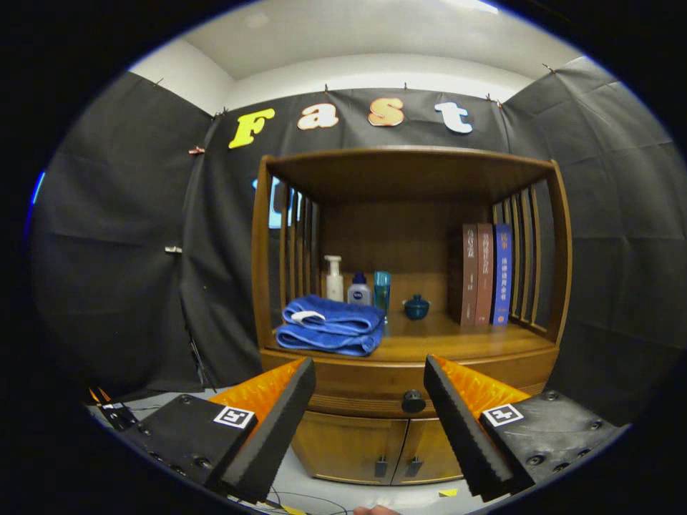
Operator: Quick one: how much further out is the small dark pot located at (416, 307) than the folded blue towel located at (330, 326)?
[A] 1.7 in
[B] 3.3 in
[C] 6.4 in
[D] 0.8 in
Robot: [C] 6.4 in
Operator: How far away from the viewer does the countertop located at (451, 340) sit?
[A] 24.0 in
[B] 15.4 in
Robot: [B] 15.4 in
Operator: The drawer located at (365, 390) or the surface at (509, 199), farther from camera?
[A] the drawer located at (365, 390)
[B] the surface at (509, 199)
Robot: [B] the surface at (509, 199)
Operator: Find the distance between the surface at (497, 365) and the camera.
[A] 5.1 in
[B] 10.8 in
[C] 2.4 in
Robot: [B] 10.8 in
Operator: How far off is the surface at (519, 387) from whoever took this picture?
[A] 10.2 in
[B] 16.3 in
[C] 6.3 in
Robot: [A] 10.2 in
